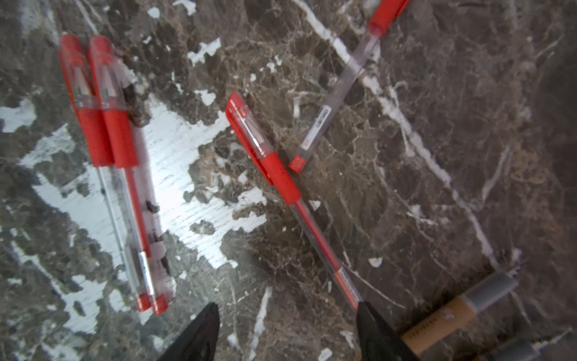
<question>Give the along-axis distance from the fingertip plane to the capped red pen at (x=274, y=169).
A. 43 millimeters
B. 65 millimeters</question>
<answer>A</answer>
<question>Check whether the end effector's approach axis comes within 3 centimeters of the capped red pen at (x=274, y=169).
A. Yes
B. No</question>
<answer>B</answer>
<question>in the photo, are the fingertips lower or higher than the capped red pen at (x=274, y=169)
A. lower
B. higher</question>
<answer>A</answer>
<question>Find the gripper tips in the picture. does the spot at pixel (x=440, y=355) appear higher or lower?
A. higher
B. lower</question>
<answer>B</answer>
